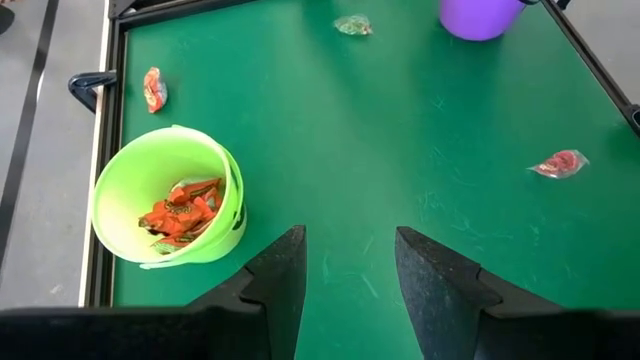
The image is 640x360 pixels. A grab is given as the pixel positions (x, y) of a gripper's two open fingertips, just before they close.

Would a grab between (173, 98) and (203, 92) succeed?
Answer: No

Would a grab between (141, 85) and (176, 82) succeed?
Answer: Yes

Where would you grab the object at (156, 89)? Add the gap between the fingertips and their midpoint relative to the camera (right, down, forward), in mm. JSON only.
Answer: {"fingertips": [[143, 96], [173, 88]], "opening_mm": 50, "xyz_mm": [-266, -147, 520]}

